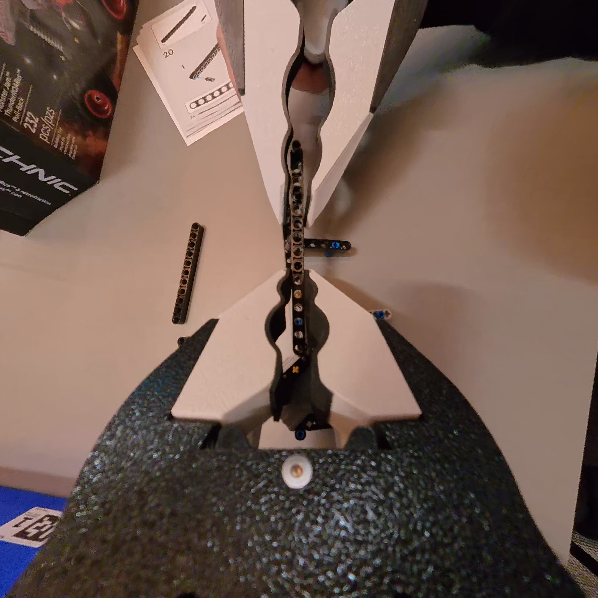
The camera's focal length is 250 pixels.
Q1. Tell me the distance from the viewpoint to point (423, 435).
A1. ~6.0 centimeters.

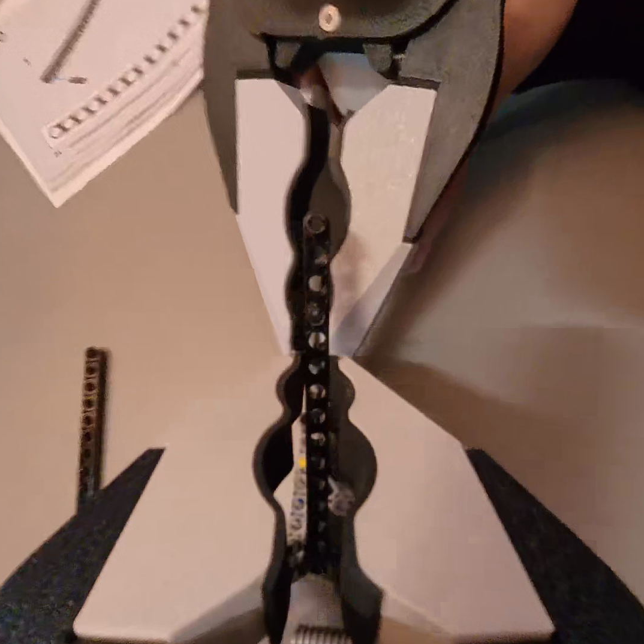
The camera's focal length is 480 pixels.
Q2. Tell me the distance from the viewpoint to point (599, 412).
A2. ~21.1 centimeters.

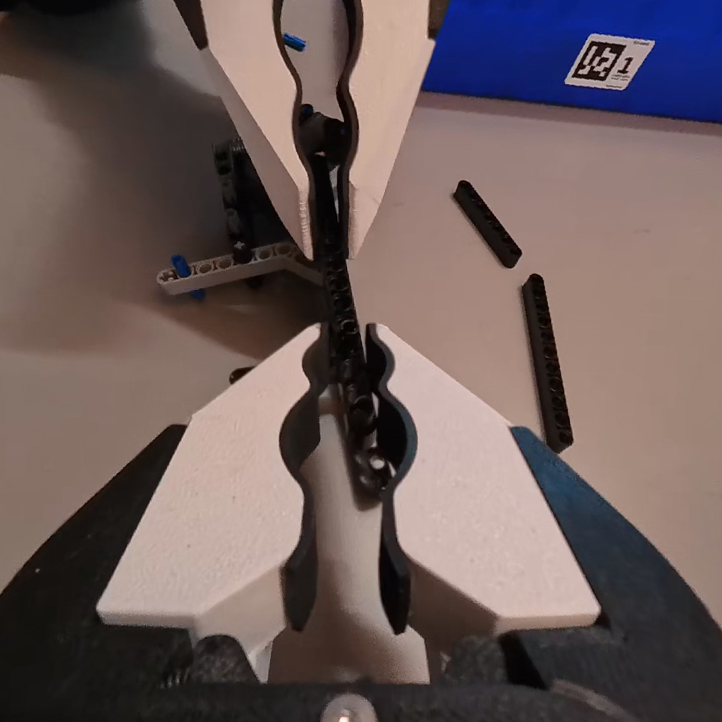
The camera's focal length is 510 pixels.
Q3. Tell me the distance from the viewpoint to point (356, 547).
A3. ~17.4 centimeters.

